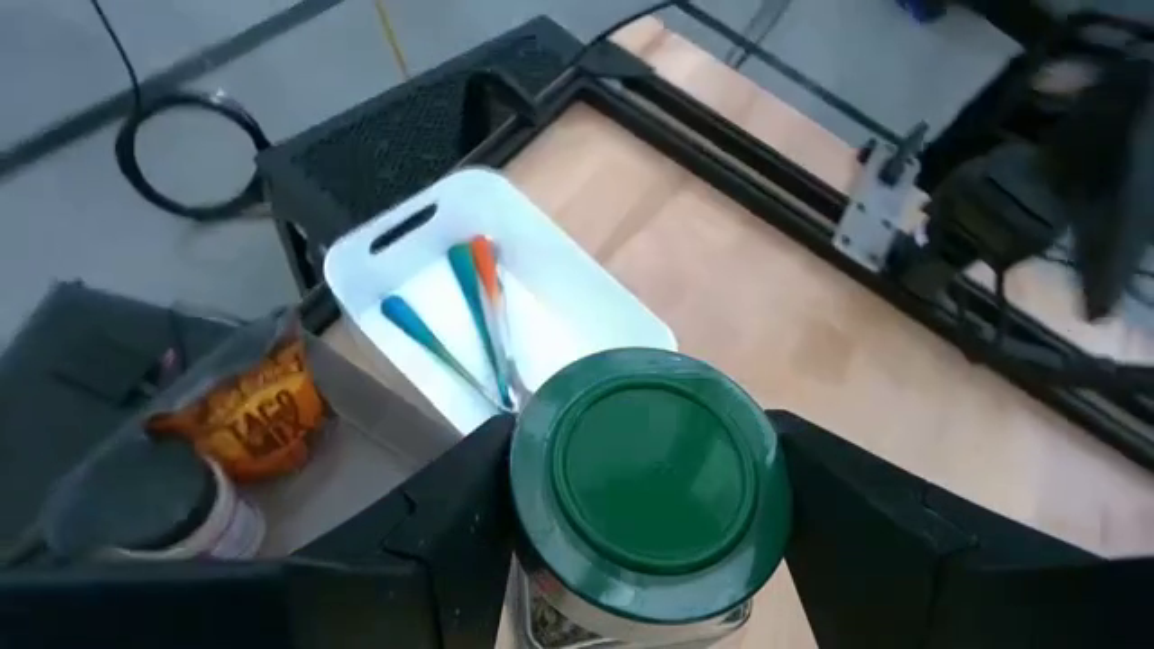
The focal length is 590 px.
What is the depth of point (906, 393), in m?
0.50
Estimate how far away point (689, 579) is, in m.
0.08
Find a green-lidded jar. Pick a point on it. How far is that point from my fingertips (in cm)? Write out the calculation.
Where the fingertips would meet: at (636, 432), depth: about 11.0 cm
Green-lidded jar: at (646, 462), depth: about 8.9 cm
Forward = object depth - fingertip depth = 8.9 - 11.0 = -2.1 cm
Right of the fingertips: about 0.0 cm
Down from the fingertips: about 0.1 cm
Distance = sqrt(forward^2 + right^2 + down^2) = sqrt((-2.1)^2 + 0.0^2 + 0.1^2) = 2.1 cm
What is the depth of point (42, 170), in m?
1.28
